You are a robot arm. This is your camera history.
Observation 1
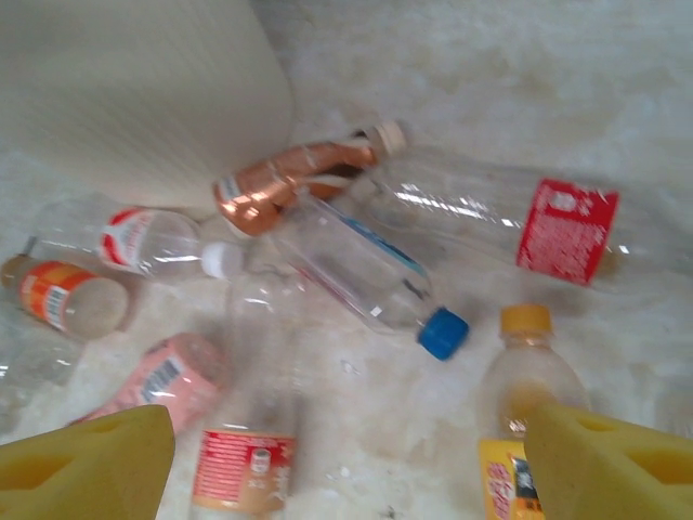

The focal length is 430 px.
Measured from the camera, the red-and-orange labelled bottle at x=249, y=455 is twenty-seven centimetres away.
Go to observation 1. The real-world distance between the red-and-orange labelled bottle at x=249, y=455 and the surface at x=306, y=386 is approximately eight centimetres.
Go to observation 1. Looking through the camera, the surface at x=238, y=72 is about thirty-four centimetres away.
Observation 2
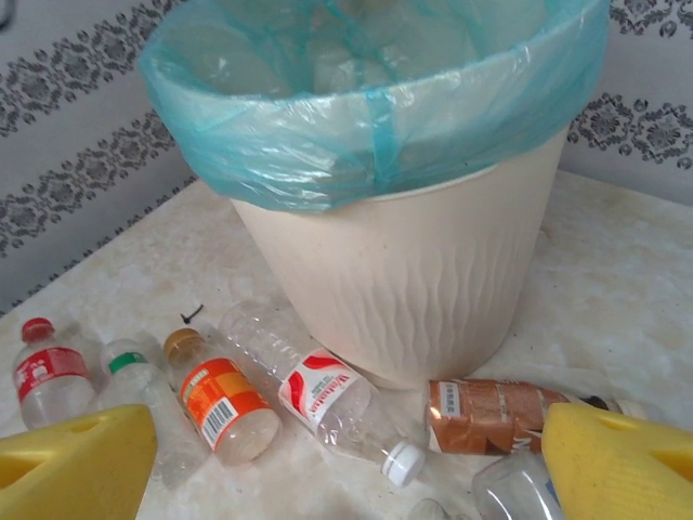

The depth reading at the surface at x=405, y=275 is twenty-six centimetres.
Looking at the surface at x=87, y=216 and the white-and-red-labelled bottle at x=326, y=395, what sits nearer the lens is the white-and-red-labelled bottle at x=326, y=395.
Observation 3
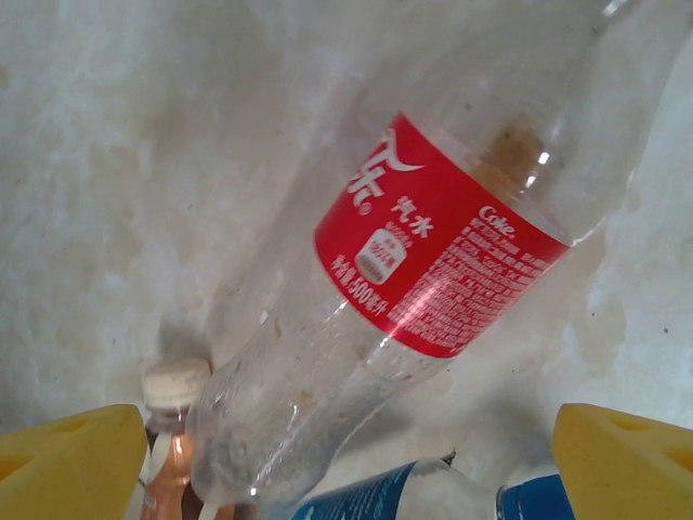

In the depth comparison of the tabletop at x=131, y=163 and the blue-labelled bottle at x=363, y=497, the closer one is the blue-labelled bottle.
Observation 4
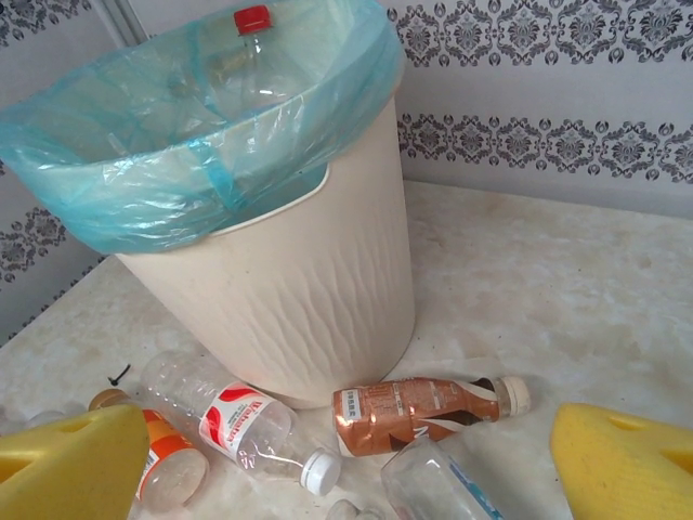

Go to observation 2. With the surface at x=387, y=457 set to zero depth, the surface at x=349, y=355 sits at five centimetres.
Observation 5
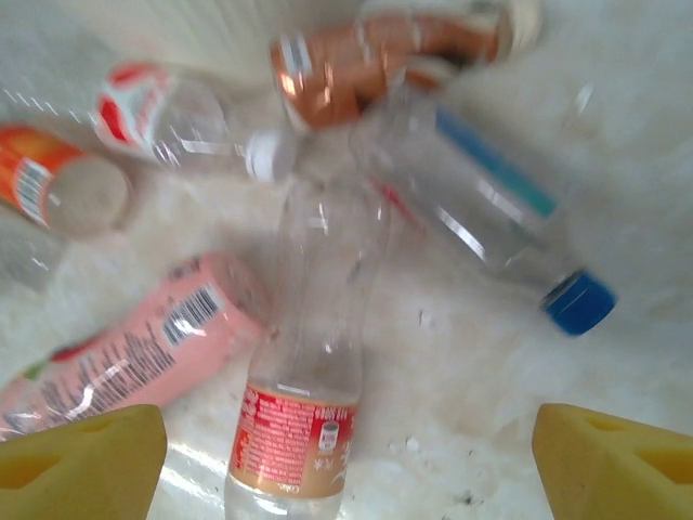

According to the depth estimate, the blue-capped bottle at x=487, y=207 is twenty-three centimetres from the camera.
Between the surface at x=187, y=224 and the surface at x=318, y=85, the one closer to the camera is the surface at x=318, y=85.
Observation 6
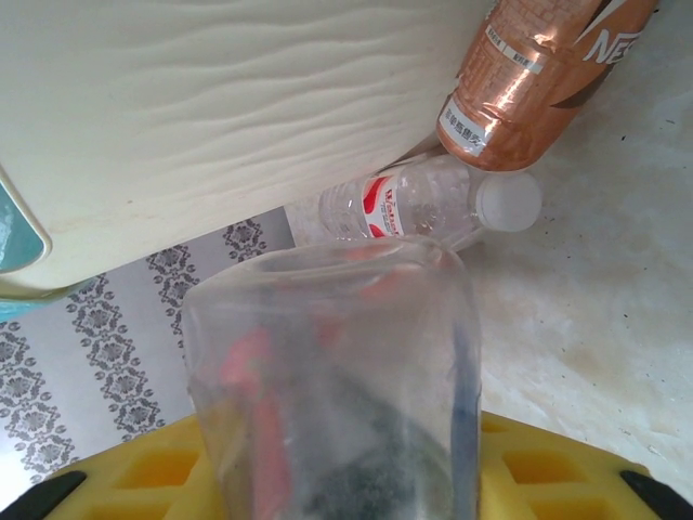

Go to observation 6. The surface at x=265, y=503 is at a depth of six centimetres.
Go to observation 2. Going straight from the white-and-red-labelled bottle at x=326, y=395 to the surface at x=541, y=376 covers twenty centimetres.
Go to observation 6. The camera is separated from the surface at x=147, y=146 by seventeen centimetres.
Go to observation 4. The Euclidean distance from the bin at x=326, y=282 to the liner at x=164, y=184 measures thirteen centimetres.
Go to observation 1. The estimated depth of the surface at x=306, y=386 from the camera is thirty-three centimetres.
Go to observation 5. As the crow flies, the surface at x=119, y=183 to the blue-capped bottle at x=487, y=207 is twenty-five centimetres.
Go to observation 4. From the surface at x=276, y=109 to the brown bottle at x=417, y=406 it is twenty-five centimetres.
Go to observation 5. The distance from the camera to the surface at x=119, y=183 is thirty centimetres.
